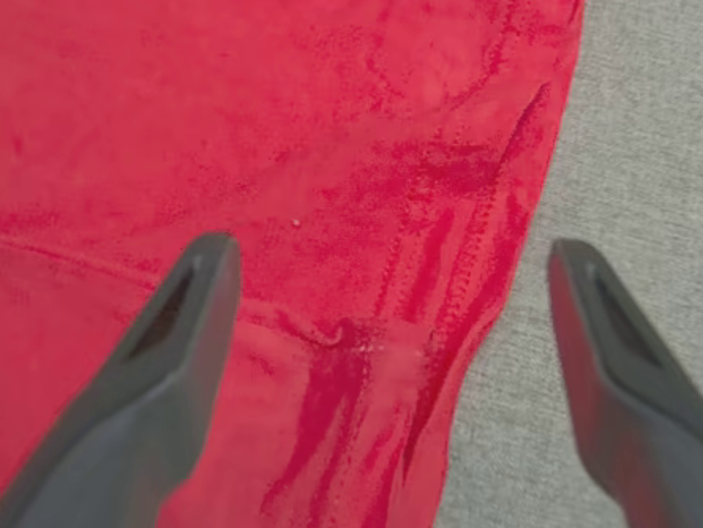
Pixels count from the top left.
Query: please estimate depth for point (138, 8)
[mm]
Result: 227 mm
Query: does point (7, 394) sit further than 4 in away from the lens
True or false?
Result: true
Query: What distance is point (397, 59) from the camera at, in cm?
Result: 22.1 cm
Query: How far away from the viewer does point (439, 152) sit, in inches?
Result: 8.0 in
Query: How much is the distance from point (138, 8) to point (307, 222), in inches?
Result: 3.5 in
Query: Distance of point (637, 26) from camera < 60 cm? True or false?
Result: true
